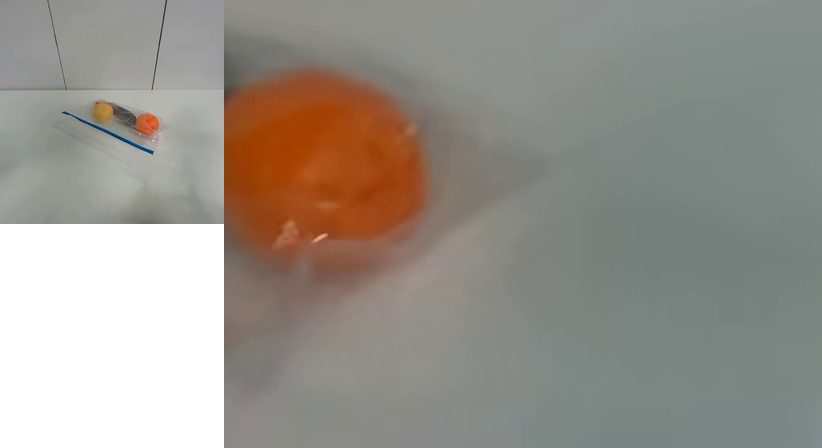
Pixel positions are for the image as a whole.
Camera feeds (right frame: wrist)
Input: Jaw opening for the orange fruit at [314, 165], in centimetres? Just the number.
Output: 7.5
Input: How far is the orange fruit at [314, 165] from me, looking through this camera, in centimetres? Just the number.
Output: 43.0
